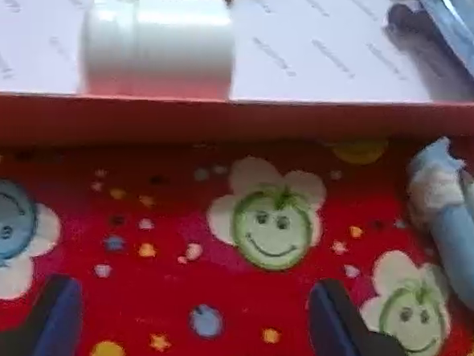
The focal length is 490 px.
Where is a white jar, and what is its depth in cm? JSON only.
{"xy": [142, 44], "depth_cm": 13.4}
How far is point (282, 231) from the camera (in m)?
0.155
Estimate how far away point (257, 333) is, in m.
0.138
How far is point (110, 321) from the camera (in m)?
0.135
